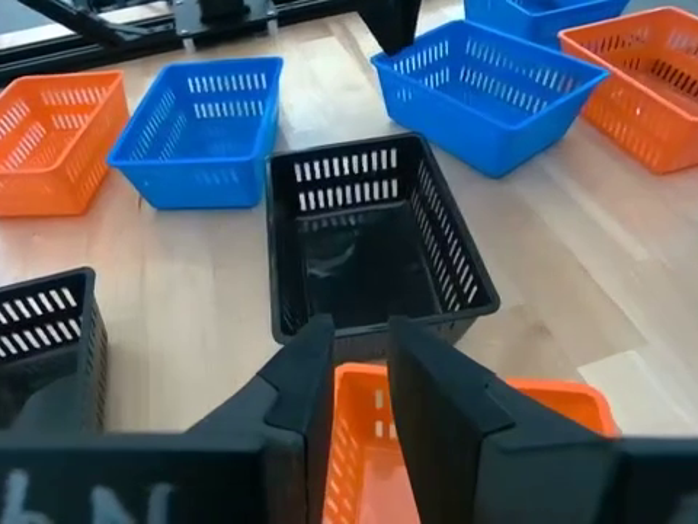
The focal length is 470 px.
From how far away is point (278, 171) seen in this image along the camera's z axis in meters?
0.328

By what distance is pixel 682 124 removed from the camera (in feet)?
1.076

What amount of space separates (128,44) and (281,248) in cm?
44.7

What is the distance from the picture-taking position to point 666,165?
0.358 meters

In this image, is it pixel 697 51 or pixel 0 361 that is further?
pixel 697 51

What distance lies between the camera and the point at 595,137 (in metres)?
0.408

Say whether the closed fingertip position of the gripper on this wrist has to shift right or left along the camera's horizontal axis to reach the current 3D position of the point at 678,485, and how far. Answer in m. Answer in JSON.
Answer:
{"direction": "right", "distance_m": 0.021}

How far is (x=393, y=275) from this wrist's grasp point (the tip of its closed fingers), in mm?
206

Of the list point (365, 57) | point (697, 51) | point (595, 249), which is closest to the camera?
point (595, 249)

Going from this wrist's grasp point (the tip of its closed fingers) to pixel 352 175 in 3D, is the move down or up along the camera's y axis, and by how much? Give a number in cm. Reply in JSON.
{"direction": "up", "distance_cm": 8.1}

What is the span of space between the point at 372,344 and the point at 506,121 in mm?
277

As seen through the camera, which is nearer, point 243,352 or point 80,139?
point 243,352

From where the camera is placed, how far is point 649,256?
315mm

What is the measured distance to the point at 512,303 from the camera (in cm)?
29.5

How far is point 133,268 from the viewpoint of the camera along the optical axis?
33.5cm

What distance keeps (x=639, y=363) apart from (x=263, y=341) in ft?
0.692

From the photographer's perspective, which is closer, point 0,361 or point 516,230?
point 0,361

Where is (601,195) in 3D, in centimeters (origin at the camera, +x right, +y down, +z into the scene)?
(18.6, -4.9, 35.8)

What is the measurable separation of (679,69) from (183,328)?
47.3 cm

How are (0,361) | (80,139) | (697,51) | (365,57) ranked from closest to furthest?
(0,361) < (80,139) < (697,51) < (365,57)

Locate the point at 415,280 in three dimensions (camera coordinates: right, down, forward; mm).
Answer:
(42, 12, 310)

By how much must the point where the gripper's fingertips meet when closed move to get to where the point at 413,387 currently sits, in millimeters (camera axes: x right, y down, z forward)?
(9, 5, -20)

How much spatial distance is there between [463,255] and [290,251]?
11.0 cm

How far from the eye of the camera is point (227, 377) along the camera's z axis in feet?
0.884

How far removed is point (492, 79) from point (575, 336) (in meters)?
0.266

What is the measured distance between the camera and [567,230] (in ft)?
1.102

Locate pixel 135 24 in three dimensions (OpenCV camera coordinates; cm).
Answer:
(-27.7, -30.9, 59.0)
